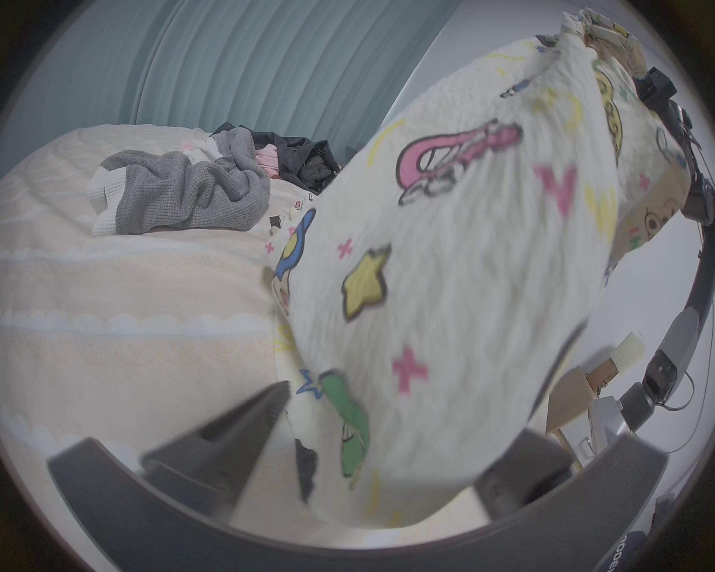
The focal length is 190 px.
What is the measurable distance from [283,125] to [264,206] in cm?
128.3

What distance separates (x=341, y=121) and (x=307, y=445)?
1.78m

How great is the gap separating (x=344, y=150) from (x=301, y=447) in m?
1.84

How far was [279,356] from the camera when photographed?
120 millimetres

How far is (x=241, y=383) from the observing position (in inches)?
3.77

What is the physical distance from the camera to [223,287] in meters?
0.13

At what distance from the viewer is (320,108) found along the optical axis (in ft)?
3.39

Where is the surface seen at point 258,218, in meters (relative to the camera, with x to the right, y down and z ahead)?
(-0.127, -0.088, 0.226)

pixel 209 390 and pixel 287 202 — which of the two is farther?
pixel 287 202

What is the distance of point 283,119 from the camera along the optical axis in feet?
3.20

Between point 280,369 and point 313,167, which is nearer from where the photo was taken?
point 280,369

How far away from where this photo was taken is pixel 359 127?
4.335 feet

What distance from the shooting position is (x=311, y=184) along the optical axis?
0.41 metres

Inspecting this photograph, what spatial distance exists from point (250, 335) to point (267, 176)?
0.26 meters

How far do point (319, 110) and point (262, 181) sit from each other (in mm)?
1343

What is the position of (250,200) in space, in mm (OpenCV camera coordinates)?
(-126, -101, 201)

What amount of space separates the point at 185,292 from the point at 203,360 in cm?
5.5

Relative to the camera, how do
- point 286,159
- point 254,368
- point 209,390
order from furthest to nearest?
point 286,159 → point 254,368 → point 209,390

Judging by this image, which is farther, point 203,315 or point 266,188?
point 266,188

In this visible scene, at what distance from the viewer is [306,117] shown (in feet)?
3.40

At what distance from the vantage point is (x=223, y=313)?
0.391 feet

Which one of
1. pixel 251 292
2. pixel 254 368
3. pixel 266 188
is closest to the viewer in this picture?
pixel 254 368

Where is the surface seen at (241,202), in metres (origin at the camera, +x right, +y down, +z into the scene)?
(-0.132, -0.096, 0.192)
